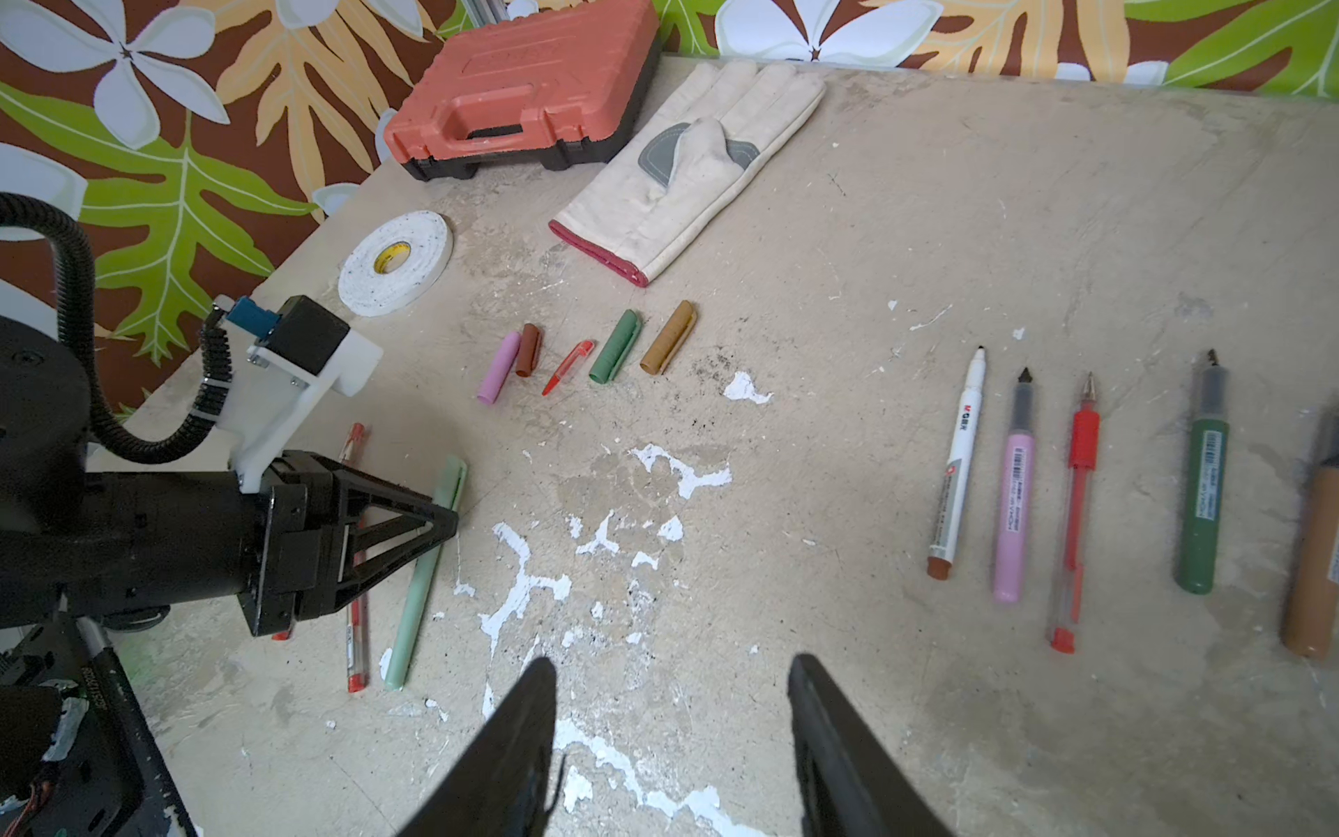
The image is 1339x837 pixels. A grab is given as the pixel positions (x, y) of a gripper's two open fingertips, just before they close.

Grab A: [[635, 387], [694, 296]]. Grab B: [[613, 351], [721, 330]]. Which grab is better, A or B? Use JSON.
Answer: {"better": "A", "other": "slips"}

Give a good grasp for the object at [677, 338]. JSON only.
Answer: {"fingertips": [[633, 393], [697, 292]]}

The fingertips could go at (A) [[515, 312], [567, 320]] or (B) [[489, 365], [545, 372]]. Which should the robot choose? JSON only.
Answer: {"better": "B", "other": "misses"}

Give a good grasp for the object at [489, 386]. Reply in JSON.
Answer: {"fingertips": [[480, 415], [527, 320]]}

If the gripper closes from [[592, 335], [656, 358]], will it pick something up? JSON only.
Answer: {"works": false, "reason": "blocked"}

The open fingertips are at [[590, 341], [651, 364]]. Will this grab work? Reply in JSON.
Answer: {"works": false, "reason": "blocked"}

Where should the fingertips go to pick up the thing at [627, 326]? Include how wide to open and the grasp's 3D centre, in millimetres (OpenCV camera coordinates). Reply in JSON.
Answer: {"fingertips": [[584, 395], [650, 310]], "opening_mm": 79, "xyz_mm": [-35, -45, 346]}

